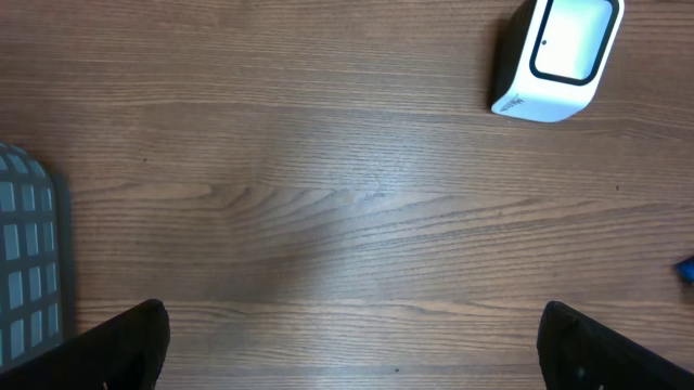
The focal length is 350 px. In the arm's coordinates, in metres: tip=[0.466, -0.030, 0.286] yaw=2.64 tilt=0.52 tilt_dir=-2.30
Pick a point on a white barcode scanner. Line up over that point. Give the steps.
White barcode scanner: pixel (557, 42)
Spot straight below the gripper: (313, 239)
Error right in the picture ≈ 0.233 m
Error up in the picture ≈ 0.197 m
Picture right, in the arm's axes = (cos(yaw), sin(yaw)) = (cos(2.64), sin(2.64)) = (-0.877, 0.481)
Picture up, in the arm's axes = (-sin(yaw), cos(yaw)) = (-0.481, -0.877)
Move = error right × picture right + error up × picture up = 0.233 × (-0.877, 0.481) + 0.197 × (-0.481, -0.877) = (-0.299, -0.061) m
New position = tip + move = (0.466, -0.030) + (-0.299, -0.061) = (0.167, -0.091) m
Length of the move = √((-0.299)² + (-0.061)²) = 0.305 m
Lined up to begin with (within 0.02 m)? 0.305 ≥ 0.02, so no
